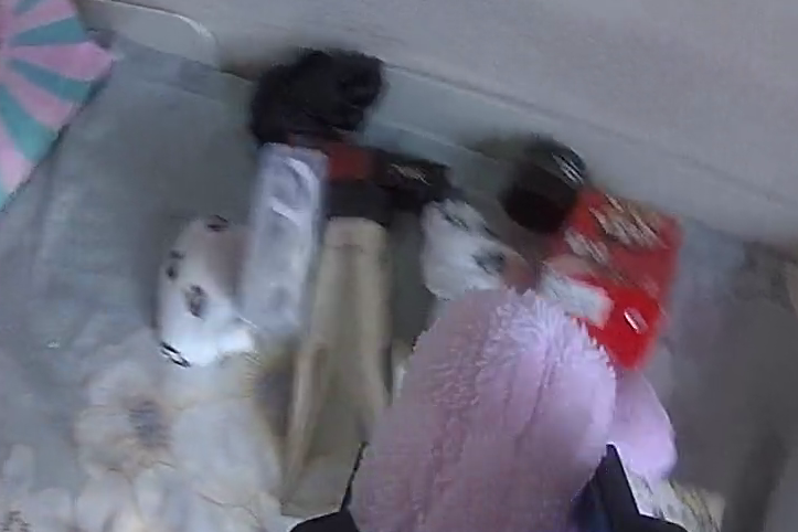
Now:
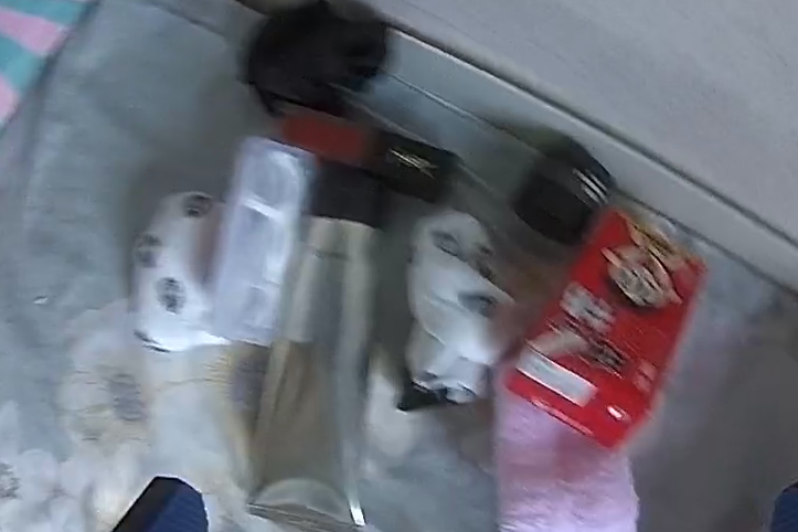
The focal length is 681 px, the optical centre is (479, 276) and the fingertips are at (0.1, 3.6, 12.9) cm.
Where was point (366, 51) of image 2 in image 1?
[364, 80]
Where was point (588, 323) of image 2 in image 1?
[590, 256]
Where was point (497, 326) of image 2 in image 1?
[509, 280]
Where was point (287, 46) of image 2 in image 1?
[291, 80]
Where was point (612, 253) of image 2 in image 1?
[598, 211]
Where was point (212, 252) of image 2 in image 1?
[238, 255]
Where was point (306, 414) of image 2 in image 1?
[335, 412]
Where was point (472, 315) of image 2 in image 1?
[488, 275]
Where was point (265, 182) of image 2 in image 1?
[284, 187]
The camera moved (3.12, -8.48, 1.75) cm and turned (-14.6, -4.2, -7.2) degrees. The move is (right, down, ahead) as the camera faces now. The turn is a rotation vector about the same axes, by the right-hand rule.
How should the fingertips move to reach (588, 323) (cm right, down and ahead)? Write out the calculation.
Match in image 1: (590, 256)
Lens distortion: small
Corrected for the turn = (590, 256) rotated by (14.6, 4.2, 7.2) degrees = (661, 94)
Disparity in y = 94 − 323 = -229 px
Pixels from centre = 94 − 276 = -182 px
Depth = (focal length × move down − pixels from centre × move ahead) ÷ disparity = (681 × (-8.48) − (-182) × 1.75) ÷ (-229) = (-5774.88 − (-318.5)) ÷ (-229) = -5456.38 ÷ (-229) = 23.8 cm
Right of the camera = (x − centre x) × depth ÷ focal length = (588 − 479) × 23.8 ÷ 681 = 3.8 cm
Down from the camera = (y − centre y) × depth ÷ focal length = (323 − 276) × 23.8 ÷ 681 = 1.6 cm
Offset = (right, down, depth) − fingertips = (3.8, 1.6, 23.8) − (0.1, 3.6, 12.9) = (3.7, -2.0, 10.9) cm
Between the fingers? no
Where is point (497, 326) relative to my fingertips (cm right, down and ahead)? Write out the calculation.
Match in image 1: (509, 280)
Lens distortion: small
Corrected for the turn = (509, 280) rotated by (14.6, 4.2, 7.2) degrees = (572, 110)
Disparity in y = 110 − 326 = -216 px
Pixels from centre = 110 − 276 = -166 px
Depth = (focal length × move down − pixels from centre × move ahead) ÷ disparity = (681 × (-8.48) − (-166) × 1.75) ÷ (-216) = (-5774.88 − (-290.5)) ÷ (-216) = -5484.38 ÷ (-216) = 25.4 cm
Right of the camera = (x − centre x) × depth ÷ focal length = (497 − 479) × 25.4 ÷ 681 = 0.7 cm
Down from the camera = (y − centre y) × depth ÷ focal length = (326 − 276) × 25.4 ÷ 681 = 1.9 cm
Offset = (right, down, depth) − fingertips = (0.7, 1.9, 25.4) − (0.1, 3.6, 12.9) = (0.6, -1.7, 12.5) cm
Between the fingers? no
